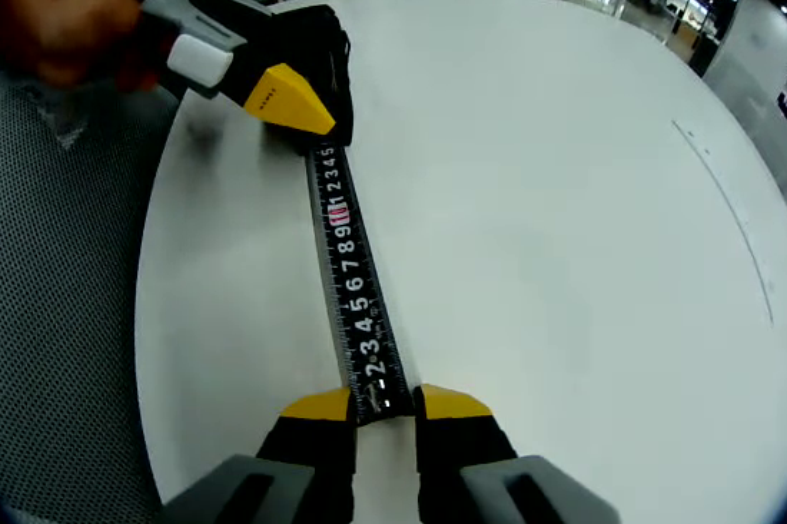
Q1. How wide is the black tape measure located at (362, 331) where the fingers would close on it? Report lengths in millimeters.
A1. 24 millimeters

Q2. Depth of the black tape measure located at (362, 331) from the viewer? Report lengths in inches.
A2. 4.9 inches

